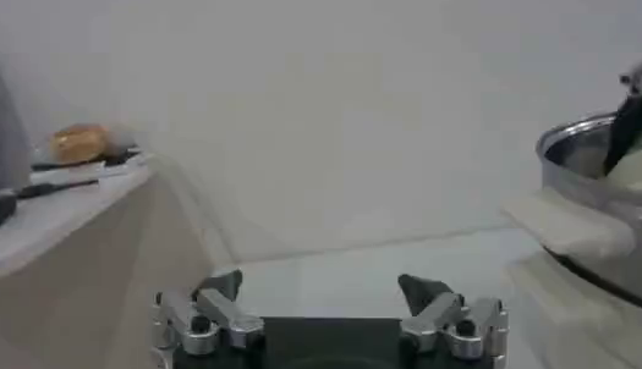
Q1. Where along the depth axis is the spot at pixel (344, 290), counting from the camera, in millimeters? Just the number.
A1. 597

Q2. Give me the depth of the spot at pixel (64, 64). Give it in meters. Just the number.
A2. 0.635

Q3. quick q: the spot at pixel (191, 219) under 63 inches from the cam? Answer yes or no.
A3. Yes.

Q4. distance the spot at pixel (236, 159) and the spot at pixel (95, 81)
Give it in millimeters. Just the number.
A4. 263

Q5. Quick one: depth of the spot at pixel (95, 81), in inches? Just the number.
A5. 25.2

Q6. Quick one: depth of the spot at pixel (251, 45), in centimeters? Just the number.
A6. 61.2

